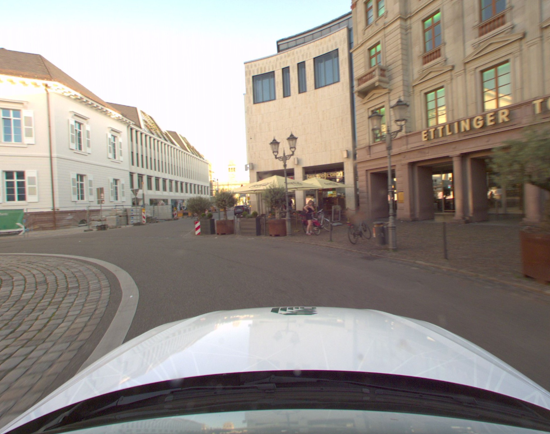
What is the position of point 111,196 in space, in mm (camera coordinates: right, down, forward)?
(-18907, -2470, 33277)

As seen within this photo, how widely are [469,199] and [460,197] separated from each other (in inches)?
20.2

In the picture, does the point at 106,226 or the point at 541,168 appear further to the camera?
the point at 106,226

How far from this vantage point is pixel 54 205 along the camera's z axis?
26.0 m

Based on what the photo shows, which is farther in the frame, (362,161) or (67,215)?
(67,215)

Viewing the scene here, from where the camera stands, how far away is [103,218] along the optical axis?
27288 mm

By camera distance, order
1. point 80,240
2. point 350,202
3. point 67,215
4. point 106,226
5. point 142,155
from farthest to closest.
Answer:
1. point 142,155
2. point 67,215
3. point 106,226
4. point 350,202
5. point 80,240

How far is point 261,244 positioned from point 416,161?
33.7ft

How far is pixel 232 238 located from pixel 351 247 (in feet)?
18.1

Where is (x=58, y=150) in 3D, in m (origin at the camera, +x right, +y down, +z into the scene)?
(-19.66, -6.01, 26.12)

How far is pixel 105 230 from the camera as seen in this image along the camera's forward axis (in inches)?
842

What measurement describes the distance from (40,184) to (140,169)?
15994mm

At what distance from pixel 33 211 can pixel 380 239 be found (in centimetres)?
2958

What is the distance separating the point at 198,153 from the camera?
232 ft

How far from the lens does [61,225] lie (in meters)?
26.4

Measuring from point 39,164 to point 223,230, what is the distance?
2146 centimetres

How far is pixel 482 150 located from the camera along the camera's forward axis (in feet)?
39.8

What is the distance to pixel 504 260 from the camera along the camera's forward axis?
19.8 ft

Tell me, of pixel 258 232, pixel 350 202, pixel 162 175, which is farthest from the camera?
pixel 162 175

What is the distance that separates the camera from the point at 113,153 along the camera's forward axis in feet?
115

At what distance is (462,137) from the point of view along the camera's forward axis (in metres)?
12.3

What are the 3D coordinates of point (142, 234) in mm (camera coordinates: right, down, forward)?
(-8025, 1040, 17507)

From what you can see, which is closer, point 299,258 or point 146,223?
point 299,258
